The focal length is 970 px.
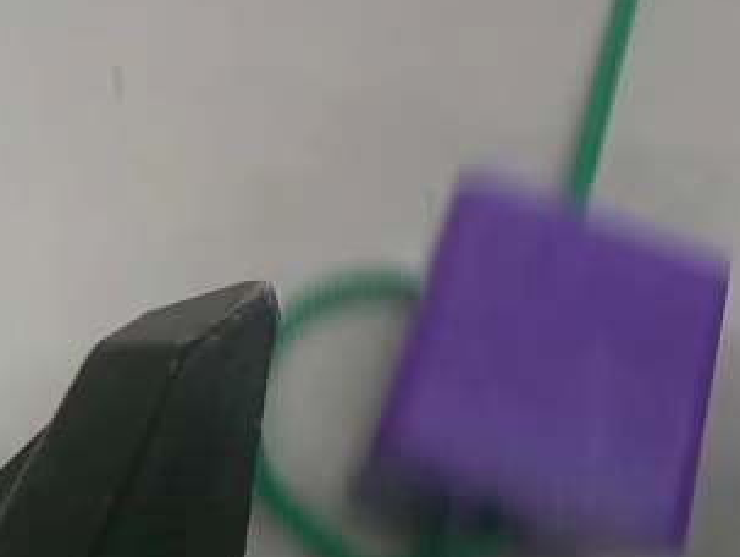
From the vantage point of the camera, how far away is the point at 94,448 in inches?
2.71

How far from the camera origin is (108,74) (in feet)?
0.440

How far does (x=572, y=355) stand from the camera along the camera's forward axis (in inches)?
3.62

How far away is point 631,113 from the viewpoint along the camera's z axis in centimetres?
12.9

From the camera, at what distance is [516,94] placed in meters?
0.131

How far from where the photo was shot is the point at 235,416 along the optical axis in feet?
0.282

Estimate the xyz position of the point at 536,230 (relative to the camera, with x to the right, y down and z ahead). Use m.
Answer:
(0.017, -0.005, 0.097)

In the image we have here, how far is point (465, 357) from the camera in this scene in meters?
0.092

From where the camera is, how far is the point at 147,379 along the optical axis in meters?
0.074

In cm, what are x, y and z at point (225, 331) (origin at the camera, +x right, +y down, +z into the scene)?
(-1.2, 0.4, 8.5)

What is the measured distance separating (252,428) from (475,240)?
0.093 ft

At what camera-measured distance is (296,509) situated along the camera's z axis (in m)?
0.106

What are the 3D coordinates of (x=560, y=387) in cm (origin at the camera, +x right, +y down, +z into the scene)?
(1.8, 1.0, 9.1)
